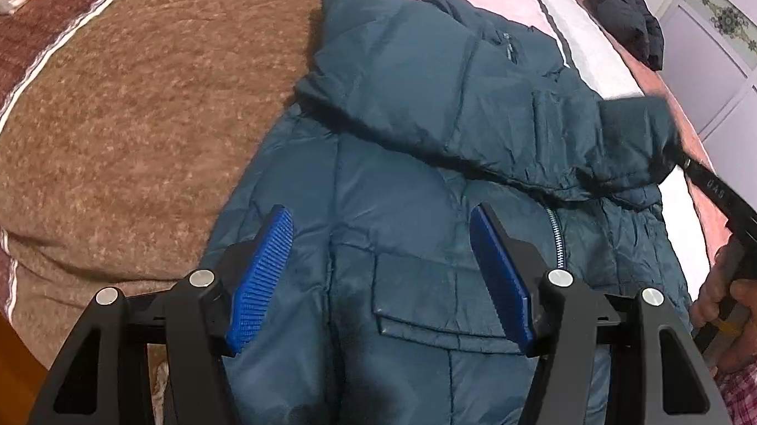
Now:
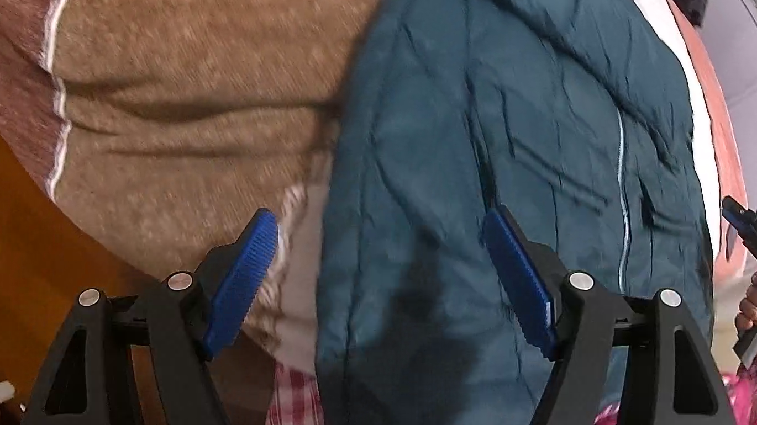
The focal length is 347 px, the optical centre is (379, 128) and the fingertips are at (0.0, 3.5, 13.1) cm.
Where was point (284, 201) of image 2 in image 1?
[159, 371]
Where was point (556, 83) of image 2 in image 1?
[457, 221]
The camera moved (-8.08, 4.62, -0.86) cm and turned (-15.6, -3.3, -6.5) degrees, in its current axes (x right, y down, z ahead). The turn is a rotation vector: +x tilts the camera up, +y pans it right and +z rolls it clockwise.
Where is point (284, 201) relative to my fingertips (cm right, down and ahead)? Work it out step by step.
Match in image 1: (159, 371)
Lens distortion: too large to triangulate
Depth by eye ≈ 17.7 cm
Right of the camera ≈ -5.1 cm
Down from the camera ≈ 3.9 cm
From the fingertips = (right, down, depth) − fingertips = (-5.1, 3.9, 17.7) − (0.0, 3.5, 13.1) = (-5.1, 0.4, 4.6) cm
Would the fingertips close on that exact spot? no
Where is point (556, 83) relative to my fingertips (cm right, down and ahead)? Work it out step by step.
Match in image 1: (457, 221)
Lens distortion: too large to triangulate
Depth by eye ≈ 25.7 cm
Right of the camera ≈ 14.6 cm
Down from the camera ≈ -3.8 cm
From the fingertips = (right, down, depth) − fingertips = (14.6, -3.8, 25.7) − (0.0, 3.5, 13.1) = (14.6, -7.3, 12.6) cm
Would the fingertips close on that exact spot? no
